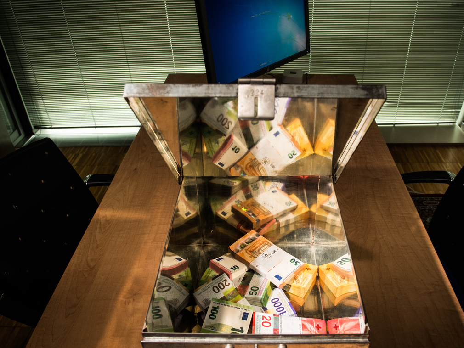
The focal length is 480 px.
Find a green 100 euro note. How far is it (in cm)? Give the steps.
Pixel: (227, 317)
Edge pixels: (204, 320), (251, 316)
Span in the image = √((251 − 204)² + (320 − 316)²) = 47 px
Real span ≈ 8.3 cm
Distance = focal length × real span ÷ span in the image = 480 × 8.3 ÷ 47 = 84.8 cm
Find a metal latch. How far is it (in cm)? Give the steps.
Pixel: (256, 98)
Edge pixels: (256, 119), (257, 77)
Span in the image = √((257 − 256)² + (119 − 77)²) = 42 px
Real span ≈ 6.4 cm
Distance = focal length × real span ÷ span in the image = 480 × 6.4 ÷ 42 = 73.1 cm
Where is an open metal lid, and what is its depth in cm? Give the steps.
Pixel: (256, 126)
Edge pixels: (141, 123), (367, 126)
Span in the image = √((367 − 141)² + (126 − 123)²) = 226 px
Real span ≈ 39.5 cm
Distance = focal length × real span ÷ span in the image = 480 × 39.5 ÷ 226 = 83.9 cm
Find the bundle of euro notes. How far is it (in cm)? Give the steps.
Pixel: (267, 258)
Edge pixels: (236, 241), (295, 275)
Span in the image = √((295 − 236)² + (275 − 241)²) = 68 px
Real span ≈ 13.6 cm
Distance = focal length × real span ÷ span in the image = 480 × 13.6 ÷ 68 = 96.0 cm
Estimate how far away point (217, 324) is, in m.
0.832
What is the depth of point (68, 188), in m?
1.113
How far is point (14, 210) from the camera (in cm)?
95.5
